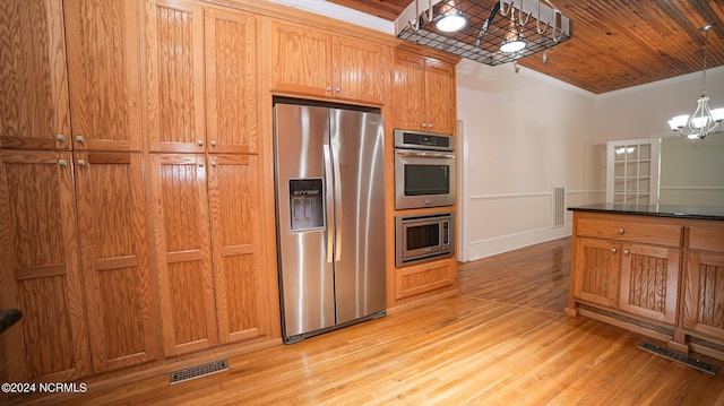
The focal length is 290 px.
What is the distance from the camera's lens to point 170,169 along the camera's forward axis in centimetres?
191

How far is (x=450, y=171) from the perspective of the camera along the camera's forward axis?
304 cm

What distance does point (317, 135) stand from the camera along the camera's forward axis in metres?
2.26

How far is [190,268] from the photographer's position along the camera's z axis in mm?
1972

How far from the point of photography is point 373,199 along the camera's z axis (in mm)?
2543

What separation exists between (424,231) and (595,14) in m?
2.92

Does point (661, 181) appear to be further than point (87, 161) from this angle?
Yes

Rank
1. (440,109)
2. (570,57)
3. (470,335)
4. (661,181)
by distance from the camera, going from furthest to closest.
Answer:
1. (661,181)
2. (570,57)
3. (440,109)
4. (470,335)

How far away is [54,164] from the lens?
1.65 meters

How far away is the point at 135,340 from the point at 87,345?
23cm

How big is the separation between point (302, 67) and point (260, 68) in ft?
1.03

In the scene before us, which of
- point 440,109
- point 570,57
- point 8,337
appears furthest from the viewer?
point 570,57

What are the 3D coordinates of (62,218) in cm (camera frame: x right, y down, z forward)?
(-170, 9, 167)

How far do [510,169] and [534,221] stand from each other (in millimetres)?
1255

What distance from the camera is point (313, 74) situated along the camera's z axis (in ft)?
7.57

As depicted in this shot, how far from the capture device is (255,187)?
2.14 metres

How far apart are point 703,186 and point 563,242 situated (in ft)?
8.04

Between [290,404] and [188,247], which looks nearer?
[290,404]

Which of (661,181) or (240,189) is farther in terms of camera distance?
(661,181)

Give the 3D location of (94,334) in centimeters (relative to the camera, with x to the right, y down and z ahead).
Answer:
(-159, 78, 175)

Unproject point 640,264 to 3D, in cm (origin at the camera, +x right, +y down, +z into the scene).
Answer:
(214, 47, 226)

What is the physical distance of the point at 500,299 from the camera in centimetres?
307

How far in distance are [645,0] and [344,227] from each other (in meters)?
3.67
